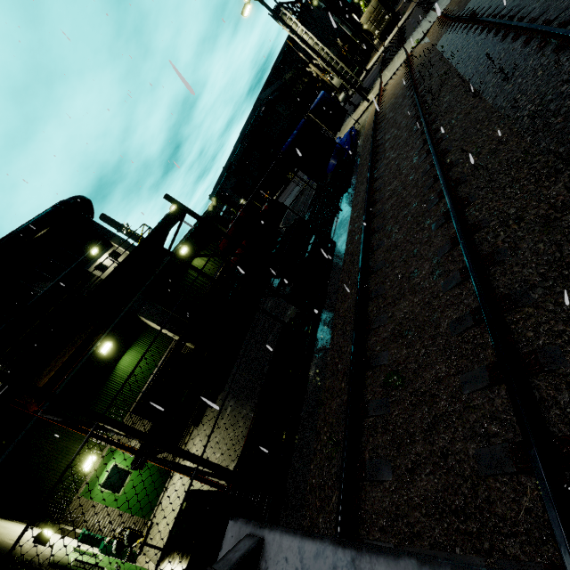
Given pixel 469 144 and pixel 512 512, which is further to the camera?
pixel 469 144

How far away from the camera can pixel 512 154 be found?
454cm

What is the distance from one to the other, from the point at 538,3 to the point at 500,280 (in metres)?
7.80

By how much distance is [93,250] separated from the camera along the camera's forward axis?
2136 centimetres

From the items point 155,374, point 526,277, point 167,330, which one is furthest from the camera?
point 167,330

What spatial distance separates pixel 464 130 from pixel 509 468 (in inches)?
257

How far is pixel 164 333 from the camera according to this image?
13438 mm

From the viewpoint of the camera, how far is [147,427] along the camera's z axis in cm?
1129

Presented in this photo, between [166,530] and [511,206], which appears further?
[166,530]

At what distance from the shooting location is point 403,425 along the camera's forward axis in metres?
3.42

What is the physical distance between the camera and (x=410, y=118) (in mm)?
9805

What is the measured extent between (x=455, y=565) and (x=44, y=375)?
6.25 m

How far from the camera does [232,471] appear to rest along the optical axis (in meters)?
4.56

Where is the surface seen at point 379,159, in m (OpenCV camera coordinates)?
(3.36, -4.43, 10.09)

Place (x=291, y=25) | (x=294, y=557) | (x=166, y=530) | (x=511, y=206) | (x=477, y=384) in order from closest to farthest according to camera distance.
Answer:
(x=294, y=557), (x=477, y=384), (x=511, y=206), (x=166, y=530), (x=291, y=25)

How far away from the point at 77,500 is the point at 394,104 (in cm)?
1962

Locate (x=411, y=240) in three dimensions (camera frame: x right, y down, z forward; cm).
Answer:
(244, -85, 549)

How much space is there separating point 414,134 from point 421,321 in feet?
23.0

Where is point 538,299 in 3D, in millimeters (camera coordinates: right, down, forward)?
(2572, 149, 2893)

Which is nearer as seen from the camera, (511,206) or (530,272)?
(530,272)

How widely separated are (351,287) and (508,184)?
3.35 metres

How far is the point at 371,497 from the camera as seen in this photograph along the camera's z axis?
3240 mm

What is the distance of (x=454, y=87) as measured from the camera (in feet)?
26.7
